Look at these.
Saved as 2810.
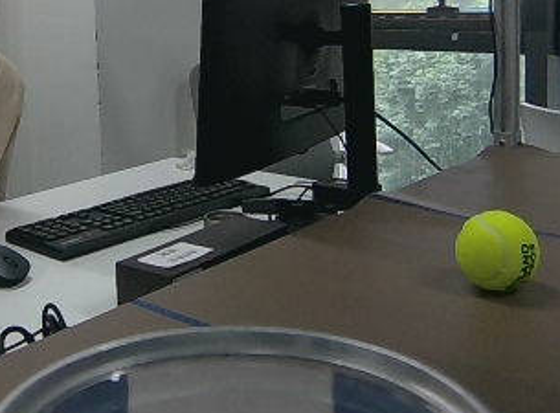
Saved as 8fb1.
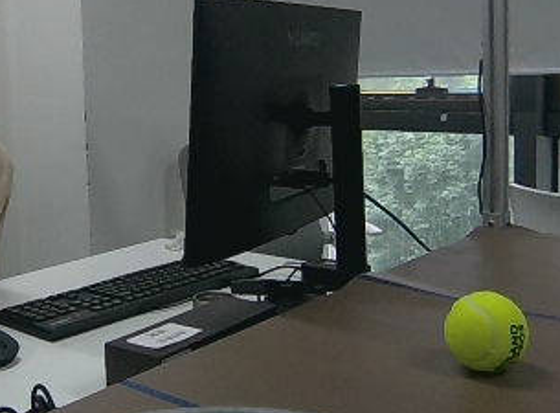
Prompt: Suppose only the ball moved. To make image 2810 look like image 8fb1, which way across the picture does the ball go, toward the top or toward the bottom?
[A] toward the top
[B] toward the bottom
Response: B

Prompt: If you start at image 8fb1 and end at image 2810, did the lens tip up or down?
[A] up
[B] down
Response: B

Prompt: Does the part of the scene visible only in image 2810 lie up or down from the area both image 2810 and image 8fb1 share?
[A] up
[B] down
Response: B

